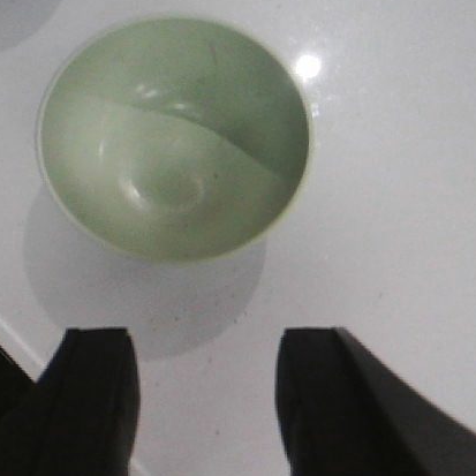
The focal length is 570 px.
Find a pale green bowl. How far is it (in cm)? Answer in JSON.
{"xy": [175, 130], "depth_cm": 33.3}
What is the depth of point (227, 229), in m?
0.299
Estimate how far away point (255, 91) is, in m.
0.301
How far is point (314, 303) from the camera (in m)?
0.318
